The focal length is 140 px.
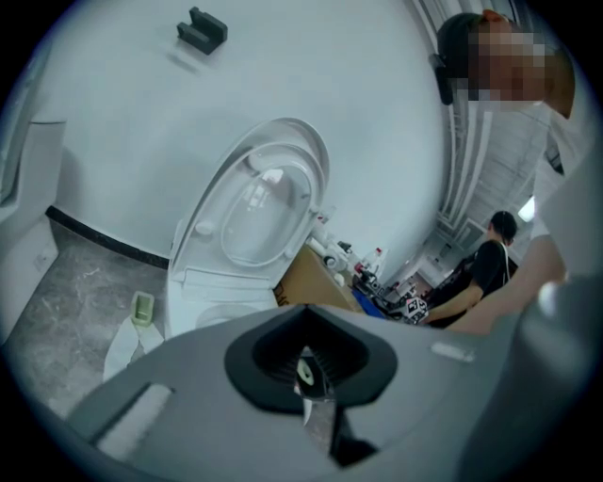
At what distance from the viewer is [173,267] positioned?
11.38 inches

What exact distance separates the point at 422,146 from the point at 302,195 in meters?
1.507

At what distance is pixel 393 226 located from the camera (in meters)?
1.611

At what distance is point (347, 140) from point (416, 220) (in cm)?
209.8

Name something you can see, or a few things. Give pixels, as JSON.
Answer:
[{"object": "plain white wall", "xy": [310, 75]}, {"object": "dark skirting strip", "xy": [95, 235]}]

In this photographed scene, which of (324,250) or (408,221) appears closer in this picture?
(324,250)

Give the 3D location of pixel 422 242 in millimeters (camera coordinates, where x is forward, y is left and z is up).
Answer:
(3186, -3250, -137)

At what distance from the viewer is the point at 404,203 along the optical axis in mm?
1441

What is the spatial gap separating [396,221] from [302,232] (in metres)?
1.581

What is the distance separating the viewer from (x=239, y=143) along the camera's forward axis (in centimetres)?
27.0

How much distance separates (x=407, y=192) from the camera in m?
1.333

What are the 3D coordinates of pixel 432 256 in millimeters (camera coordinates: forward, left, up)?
(3897, -4524, -669)

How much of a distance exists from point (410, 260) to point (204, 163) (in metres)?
4.840

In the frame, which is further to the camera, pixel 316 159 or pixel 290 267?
pixel 290 267

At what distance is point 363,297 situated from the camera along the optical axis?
1.880 ft

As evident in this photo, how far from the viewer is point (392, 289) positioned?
460.0cm

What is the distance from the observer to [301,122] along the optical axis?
1.110 ft

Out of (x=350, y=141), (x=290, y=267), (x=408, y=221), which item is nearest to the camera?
(x=290, y=267)
